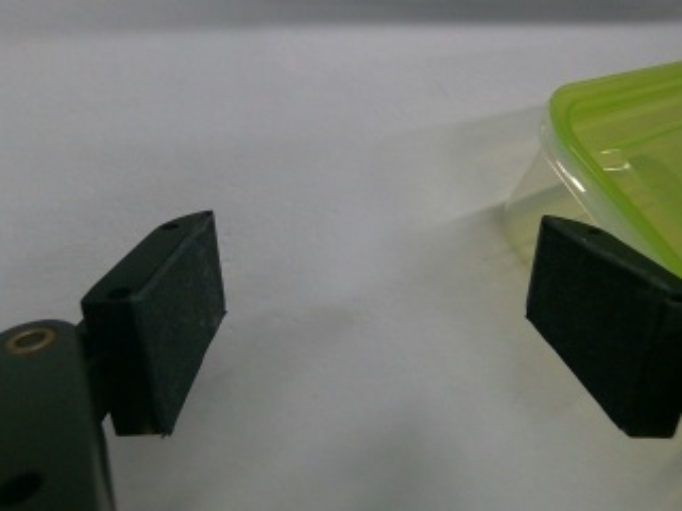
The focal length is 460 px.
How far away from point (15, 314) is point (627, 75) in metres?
0.20

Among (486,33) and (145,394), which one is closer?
(145,394)

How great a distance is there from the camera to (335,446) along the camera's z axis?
0.383ft

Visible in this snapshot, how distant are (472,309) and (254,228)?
0.246 feet

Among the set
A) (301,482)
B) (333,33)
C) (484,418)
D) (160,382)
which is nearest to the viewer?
(160,382)

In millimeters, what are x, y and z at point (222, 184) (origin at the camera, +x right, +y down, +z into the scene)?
(-38, -23, 148)

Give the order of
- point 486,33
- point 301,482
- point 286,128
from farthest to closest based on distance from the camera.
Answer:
1. point 486,33
2. point 286,128
3. point 301,482

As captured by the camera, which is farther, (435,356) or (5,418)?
(435,356)

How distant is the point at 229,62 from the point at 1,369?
0.14m

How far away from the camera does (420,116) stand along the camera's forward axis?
196 millimetres

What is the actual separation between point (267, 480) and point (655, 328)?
0.284ft

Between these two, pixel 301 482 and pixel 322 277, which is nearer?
pixel 301 482

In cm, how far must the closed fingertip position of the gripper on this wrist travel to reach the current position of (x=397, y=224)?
5.5

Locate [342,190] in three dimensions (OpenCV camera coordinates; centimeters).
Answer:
(0.0, -2.3, 16.1)

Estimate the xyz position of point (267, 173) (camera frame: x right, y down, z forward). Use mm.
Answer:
(-25, -27, 155)

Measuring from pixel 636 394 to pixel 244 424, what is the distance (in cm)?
8.4

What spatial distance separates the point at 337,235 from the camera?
0.496 feet

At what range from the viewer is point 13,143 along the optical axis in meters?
0.13

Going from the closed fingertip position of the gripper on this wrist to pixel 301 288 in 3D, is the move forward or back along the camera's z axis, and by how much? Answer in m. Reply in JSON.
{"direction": "forward", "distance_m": 0.029}

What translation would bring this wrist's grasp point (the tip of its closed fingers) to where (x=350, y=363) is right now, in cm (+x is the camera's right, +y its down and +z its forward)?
(-0.3, 3.5, 2.2)

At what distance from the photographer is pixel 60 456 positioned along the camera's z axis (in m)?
0.05

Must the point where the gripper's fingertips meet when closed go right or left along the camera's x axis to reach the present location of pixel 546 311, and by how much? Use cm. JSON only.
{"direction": "right", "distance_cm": 4.0}

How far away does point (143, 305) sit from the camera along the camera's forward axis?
0.07 m

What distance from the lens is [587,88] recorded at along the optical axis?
5.84 inches

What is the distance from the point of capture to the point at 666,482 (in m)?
0.14

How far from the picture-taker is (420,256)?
0.16 metres

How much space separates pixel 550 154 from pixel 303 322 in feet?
0.29
